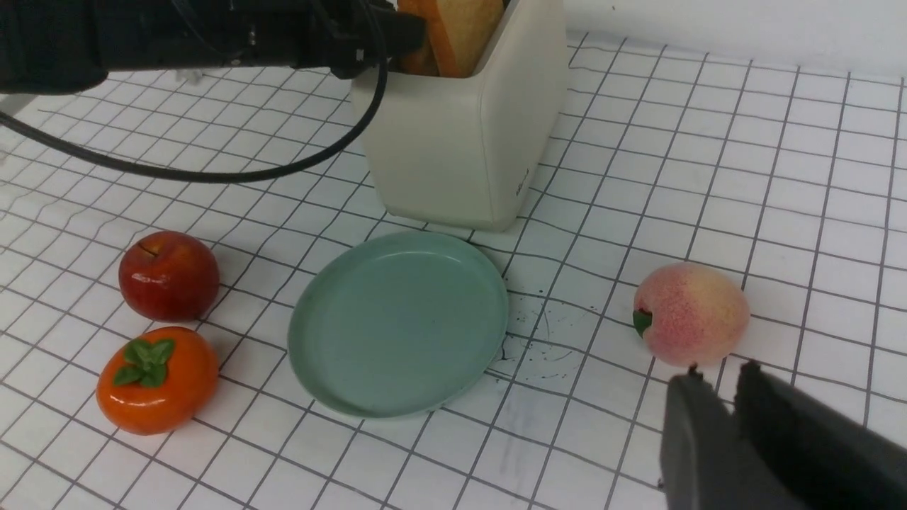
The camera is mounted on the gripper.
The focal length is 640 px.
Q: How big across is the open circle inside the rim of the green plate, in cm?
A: 17.2 cm
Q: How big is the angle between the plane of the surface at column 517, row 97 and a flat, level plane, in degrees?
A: 89 degrees
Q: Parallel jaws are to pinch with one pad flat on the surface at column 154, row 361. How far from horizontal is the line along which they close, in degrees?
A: 82 degrees
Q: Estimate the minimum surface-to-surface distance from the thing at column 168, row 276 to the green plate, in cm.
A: 7.5 cm
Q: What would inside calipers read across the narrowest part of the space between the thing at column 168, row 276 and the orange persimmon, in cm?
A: 4.1 cm
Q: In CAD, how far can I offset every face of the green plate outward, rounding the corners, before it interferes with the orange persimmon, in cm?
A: 5.3 cm
